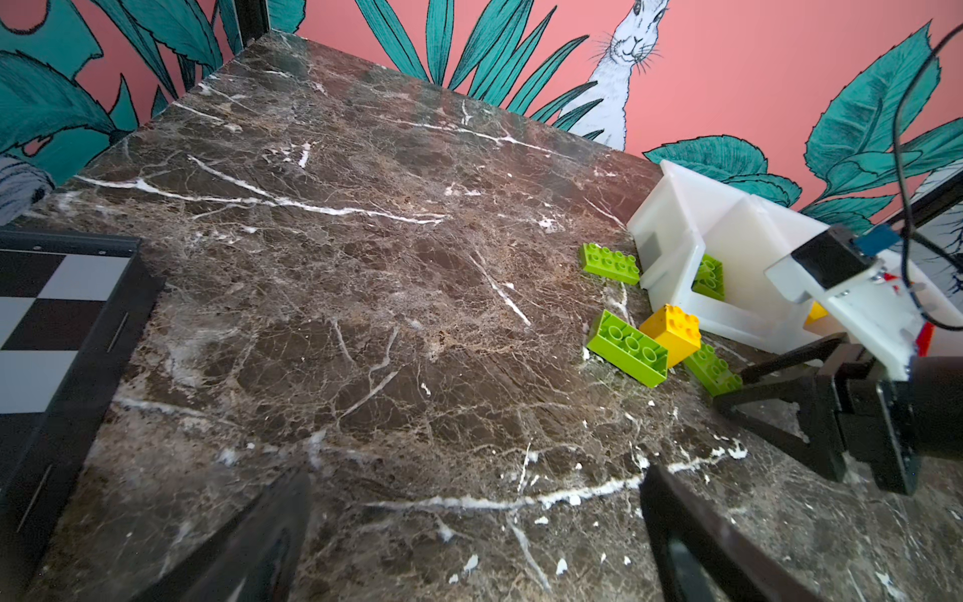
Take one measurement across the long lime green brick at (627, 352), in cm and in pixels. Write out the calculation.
Real size ≈ 3.8 cm
Endpoints: (618, 367), (641, 332)
Size in pixels = sqrt((641 - 618)^2 + (367 - 332)^2) = 42 px
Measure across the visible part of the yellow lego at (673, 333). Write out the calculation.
Real size ≈ 4.1 cm
Endpoints: (660, 344), (695, 316)
Size in pixels = sqrt((695 - 660)^2 + (344 - 316)^2) = 45 px
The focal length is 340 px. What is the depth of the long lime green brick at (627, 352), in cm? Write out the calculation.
Distance from the camera = focal length * real size / size in pixels = 340 * 3.8 / 42 = 30.8 cm
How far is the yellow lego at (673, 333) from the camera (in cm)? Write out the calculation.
Distance from the camera = focal length * real size / size in pixels = 340 * 4.1 / 45 = 31.0 cm
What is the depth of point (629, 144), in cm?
60.6
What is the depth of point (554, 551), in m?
0.20
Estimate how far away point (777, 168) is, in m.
0.62
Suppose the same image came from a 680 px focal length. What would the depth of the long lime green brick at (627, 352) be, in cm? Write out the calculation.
Distance from the camera = focal length * real size / size in pixels = 680 * 3.8 / 42 = 61.5 cm
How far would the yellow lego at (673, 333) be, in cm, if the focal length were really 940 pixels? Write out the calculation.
Distance from the camera = focal length * real size / size in pixels = 940 * 4.1 / 45 = 85.6 cm
